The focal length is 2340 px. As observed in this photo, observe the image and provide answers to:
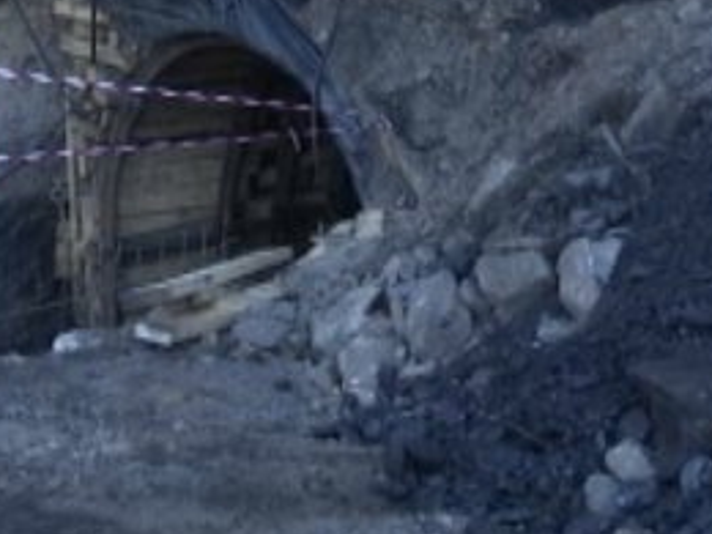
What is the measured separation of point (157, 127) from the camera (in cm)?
1437

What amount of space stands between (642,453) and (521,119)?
11.7 feet

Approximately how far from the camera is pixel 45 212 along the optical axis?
14.6 meters

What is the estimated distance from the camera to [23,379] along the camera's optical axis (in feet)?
34.0

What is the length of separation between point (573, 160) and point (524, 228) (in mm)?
458

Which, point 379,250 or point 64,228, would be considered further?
point 64,228

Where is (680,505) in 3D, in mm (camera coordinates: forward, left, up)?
(7718, -1024, -759)

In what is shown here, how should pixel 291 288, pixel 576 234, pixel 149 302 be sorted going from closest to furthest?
pixel 576 234, pixel 291 288, pixel 149 302

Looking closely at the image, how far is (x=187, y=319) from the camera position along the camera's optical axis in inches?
461

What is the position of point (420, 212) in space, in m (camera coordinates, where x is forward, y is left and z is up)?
(11.28, -0.30, 0.26)

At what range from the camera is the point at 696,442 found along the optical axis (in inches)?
309

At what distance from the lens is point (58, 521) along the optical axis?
26.6 feet

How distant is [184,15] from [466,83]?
6.62 ft

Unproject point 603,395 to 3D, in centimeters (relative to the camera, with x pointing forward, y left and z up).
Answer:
(824, -84, -44)

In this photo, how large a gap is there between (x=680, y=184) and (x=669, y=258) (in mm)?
532

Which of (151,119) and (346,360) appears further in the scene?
(151,119)

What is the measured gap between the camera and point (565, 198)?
9882 millimetres

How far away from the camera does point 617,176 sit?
32.1 feet

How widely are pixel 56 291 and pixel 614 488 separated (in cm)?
725

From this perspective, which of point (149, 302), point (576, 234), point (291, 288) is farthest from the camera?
point (149, 302)

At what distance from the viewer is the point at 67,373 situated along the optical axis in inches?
413

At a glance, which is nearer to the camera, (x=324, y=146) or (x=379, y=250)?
(x=379, y=250)

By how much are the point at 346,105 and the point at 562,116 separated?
1883mm
